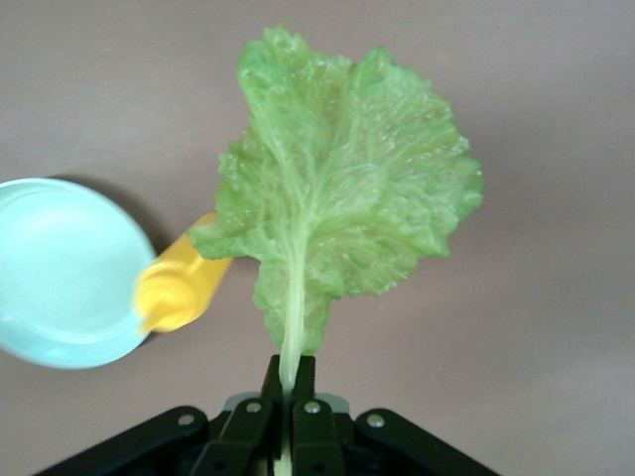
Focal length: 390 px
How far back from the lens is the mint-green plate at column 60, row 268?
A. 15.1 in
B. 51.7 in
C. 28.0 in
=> A. 15.1 in
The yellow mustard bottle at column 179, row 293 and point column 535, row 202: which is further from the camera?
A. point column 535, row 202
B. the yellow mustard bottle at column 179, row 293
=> A. point column 535, row 202
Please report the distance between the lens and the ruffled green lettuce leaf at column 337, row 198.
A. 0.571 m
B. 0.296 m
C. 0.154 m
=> C. 0.154 m
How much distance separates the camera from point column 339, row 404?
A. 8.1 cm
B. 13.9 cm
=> B. 13.9 cm
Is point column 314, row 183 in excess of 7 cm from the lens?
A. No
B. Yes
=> B. Yes
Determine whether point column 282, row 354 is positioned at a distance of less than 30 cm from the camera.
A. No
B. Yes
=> B. Yes
